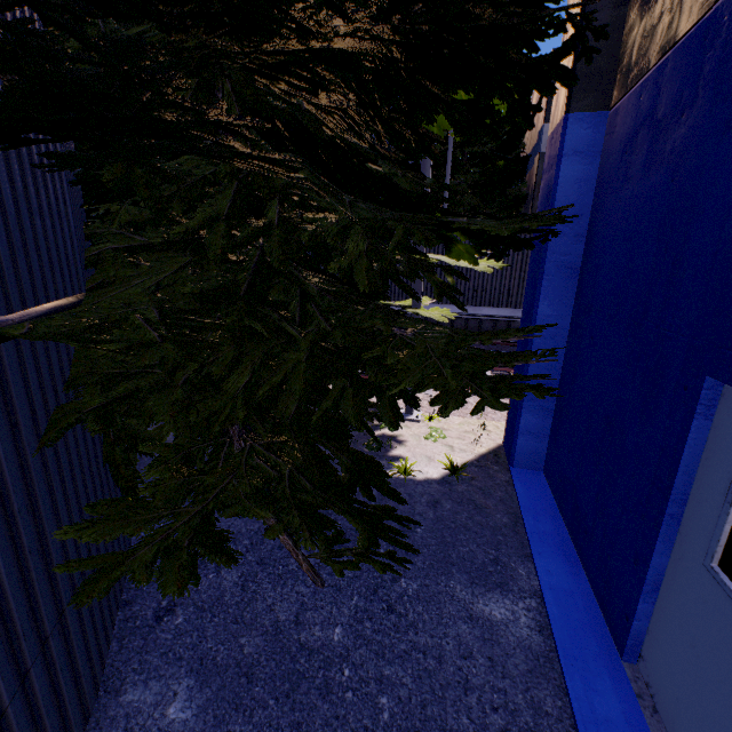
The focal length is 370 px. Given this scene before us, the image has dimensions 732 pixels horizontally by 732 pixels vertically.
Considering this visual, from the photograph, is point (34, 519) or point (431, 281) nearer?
point (34, 519)

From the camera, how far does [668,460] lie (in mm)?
2691

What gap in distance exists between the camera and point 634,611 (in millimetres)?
2947

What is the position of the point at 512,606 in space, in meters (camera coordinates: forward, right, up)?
(3.57, 1.44, -2.35)

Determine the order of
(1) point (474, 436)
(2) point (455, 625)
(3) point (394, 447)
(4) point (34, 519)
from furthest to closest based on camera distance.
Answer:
(1) point (474, 436)
(3) point (394, 447)
(2) point (455, 625)
(4) point (34, 519)

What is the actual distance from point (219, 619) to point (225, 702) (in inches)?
28.4

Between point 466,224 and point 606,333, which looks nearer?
point 466,224

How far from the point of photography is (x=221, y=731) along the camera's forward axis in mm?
2561

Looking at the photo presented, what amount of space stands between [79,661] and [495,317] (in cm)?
1208

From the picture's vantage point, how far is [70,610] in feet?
7.93

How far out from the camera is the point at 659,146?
3.24 m

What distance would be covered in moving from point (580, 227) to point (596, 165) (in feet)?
2.44

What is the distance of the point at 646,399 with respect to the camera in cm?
306

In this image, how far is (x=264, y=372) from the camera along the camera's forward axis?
10.5 ft

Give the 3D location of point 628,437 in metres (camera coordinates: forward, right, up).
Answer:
(3.30, 2.36, -0.64)

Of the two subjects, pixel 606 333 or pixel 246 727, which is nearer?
pixel 246 727

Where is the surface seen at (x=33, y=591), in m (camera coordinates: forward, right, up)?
(2.07, -1.88, -1.28)

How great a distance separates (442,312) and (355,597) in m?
5.04

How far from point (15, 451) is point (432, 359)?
2.49 metres

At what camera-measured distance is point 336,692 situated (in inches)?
111

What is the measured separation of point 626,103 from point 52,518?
640cm

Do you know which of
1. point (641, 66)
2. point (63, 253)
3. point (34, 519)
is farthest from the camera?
point (641, 66)

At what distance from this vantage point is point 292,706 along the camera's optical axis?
2719mm
